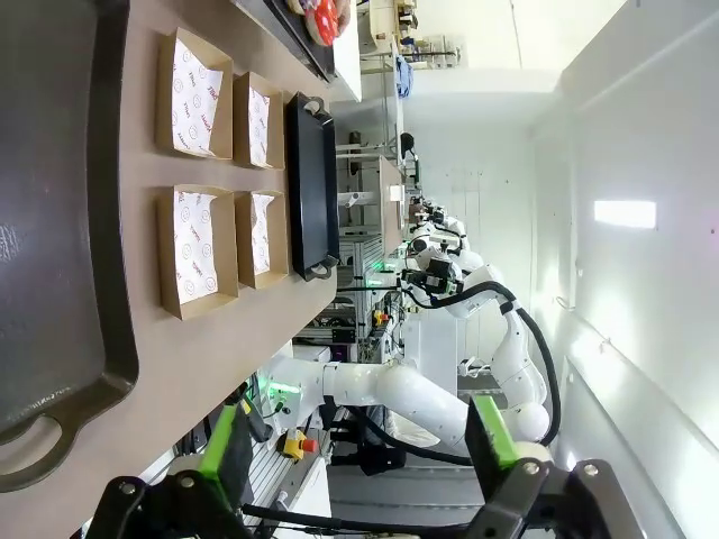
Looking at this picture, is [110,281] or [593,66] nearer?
[110,281]

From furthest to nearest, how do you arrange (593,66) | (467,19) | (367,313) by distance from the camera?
(467,19) → (593,66) → (367,313)

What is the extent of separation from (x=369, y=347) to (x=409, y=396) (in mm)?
1879

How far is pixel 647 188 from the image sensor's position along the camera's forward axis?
2397 mm

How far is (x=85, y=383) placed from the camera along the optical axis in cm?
28.8

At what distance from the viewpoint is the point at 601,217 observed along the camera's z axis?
3.190 m

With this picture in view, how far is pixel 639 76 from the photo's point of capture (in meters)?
2.202

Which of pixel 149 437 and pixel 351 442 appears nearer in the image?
pixel 149 437

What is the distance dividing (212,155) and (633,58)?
3.138 m

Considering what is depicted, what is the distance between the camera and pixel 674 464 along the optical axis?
1906 mm

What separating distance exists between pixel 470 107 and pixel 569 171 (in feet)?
4.265

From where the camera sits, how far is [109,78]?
0.281 meters

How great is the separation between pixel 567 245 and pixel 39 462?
4.586 m

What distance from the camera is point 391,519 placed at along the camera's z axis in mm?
3259

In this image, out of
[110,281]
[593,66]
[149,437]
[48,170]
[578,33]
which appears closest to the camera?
[48,170]

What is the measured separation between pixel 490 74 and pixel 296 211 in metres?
3.916

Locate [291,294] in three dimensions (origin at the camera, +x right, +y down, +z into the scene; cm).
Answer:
(-13.3, 4.0, 79.7)

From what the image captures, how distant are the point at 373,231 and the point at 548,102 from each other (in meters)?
2.761

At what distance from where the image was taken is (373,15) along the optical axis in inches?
124.95

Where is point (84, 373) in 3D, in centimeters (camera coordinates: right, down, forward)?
(-23.7, 8.6, 28.9)

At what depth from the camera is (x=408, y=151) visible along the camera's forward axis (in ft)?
11.584

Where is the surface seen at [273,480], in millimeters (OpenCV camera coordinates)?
(-236, 569, 1010)
